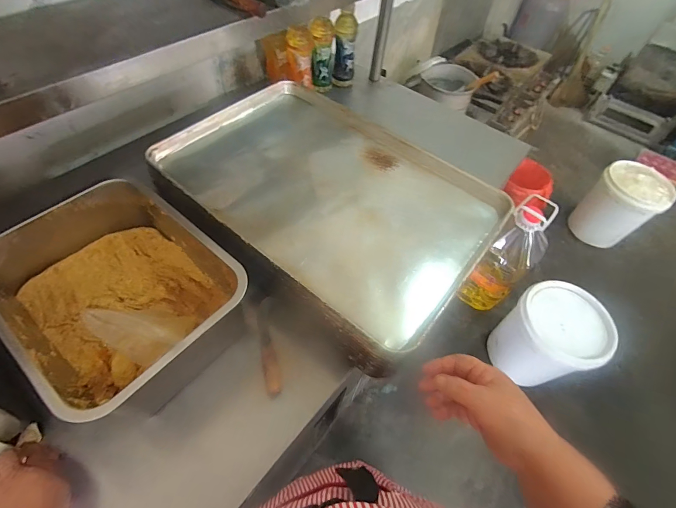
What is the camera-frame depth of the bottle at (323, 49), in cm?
101.4
